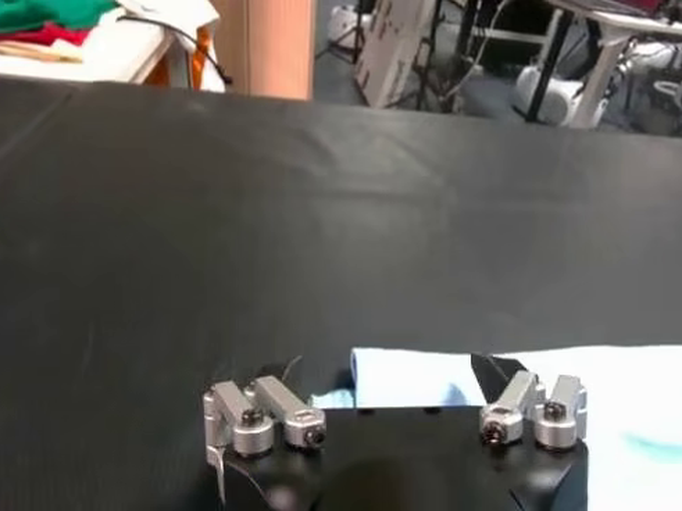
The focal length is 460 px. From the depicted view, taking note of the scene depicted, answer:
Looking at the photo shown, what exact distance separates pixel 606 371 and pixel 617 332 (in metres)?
0.051

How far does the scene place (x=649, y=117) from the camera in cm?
290.7

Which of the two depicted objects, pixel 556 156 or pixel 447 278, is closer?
pixel 447 278

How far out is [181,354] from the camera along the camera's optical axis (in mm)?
242

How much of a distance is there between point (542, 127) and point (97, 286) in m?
0.503

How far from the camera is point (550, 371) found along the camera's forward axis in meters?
0.249

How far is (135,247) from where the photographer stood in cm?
30.2

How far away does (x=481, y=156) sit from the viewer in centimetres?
45.9

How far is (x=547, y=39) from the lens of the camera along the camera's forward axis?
134.75 inches

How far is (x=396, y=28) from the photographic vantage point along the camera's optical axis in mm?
2375

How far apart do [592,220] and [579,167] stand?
0.345ft

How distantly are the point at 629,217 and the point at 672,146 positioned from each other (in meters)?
0.233

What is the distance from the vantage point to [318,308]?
276 mm

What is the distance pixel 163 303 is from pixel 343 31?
3596mm

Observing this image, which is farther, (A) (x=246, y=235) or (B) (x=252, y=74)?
(B) (x=252, y=74)

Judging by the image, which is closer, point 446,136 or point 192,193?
point 192,193

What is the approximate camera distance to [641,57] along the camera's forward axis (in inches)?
68.75

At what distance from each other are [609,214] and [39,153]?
0.487 metres

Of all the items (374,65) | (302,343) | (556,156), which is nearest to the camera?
(302,343)

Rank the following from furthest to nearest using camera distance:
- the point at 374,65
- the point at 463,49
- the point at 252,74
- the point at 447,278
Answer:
the point at 374,65 > the point at 463,49 > the point at 252,74 > the point at 447,278

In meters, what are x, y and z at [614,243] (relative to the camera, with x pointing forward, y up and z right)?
(0.362, 0.010, 0.227)

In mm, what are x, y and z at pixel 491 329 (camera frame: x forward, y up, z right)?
(275, -46, 93)

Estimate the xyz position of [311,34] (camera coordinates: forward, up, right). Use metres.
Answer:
(1.315, 0.636, -0.083)
